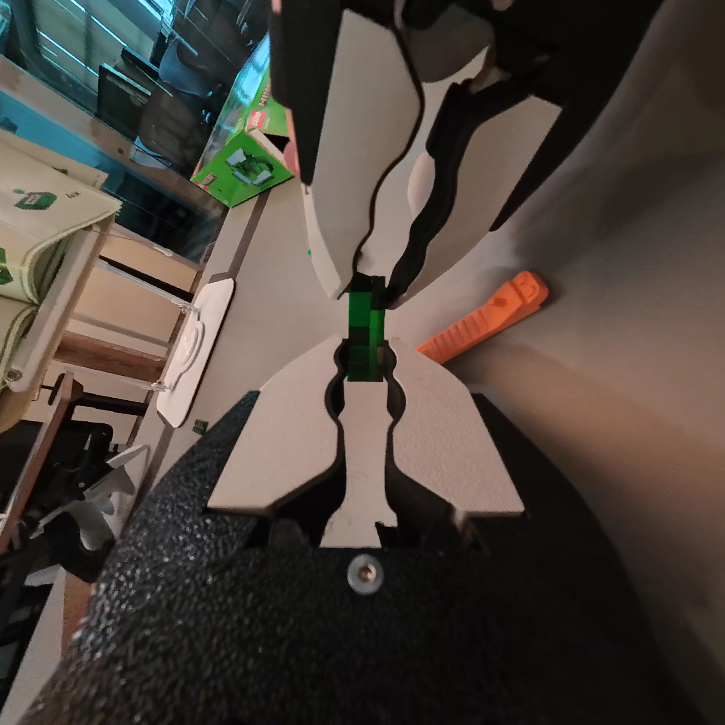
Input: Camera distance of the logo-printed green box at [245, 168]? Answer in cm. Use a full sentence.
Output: The range from the camera to the logo-printed green box at [245, 168] is 43.2 cm.
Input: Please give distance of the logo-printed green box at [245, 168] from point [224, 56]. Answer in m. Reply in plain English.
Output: Straight-line distance, the logo-printed green box at [245, 168] to point [224, 56]: 3.512 m.
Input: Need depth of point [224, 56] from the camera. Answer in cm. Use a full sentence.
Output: Seen from the camera, point [224, 56] lies at a depth of 271.0 cm.
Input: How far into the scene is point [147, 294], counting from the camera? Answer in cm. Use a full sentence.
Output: The estimated depth of point [147, 294] from the camera is 324.4 cm.
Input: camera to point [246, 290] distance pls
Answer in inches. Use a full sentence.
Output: Seen from the camera, point [246, 290] lies at a depth of 15.9 in.
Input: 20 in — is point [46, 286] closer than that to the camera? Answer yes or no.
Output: yes
